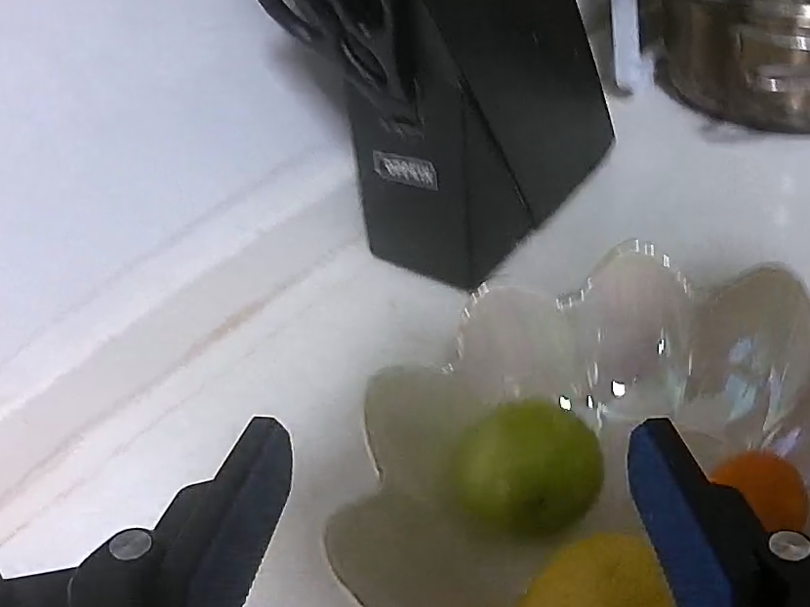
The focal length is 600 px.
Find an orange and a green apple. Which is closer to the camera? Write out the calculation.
Orange: at (772, 488), depth ≈ 12.7 cm
Green apple: at (528, 465), depth ≈ 18.5 cm
Comparison: 12.7 < 18.5
Closer to the camera: orange
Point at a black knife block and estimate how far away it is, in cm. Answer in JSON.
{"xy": [512, 127], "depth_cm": 30.5}
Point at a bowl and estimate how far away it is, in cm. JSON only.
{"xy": [735, 360], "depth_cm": 21.8}
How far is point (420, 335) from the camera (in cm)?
31.5
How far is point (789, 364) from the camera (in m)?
0.202
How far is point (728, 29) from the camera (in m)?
0.377
